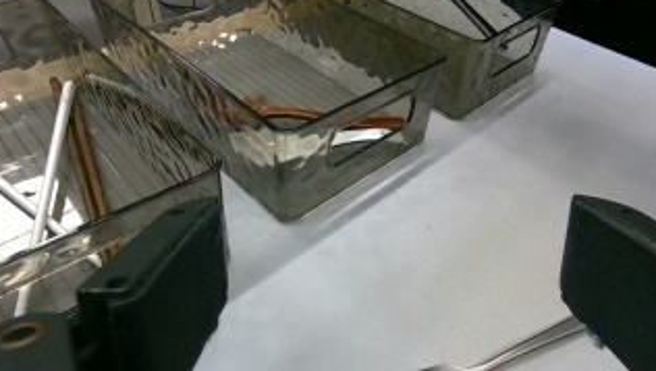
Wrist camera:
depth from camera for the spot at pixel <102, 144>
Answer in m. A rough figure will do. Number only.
0.35

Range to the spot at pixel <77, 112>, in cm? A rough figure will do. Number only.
36

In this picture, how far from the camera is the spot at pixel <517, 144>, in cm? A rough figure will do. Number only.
38

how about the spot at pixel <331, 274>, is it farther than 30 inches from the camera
No

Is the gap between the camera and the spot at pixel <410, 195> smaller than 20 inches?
Yes

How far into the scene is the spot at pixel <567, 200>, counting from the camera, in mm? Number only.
328

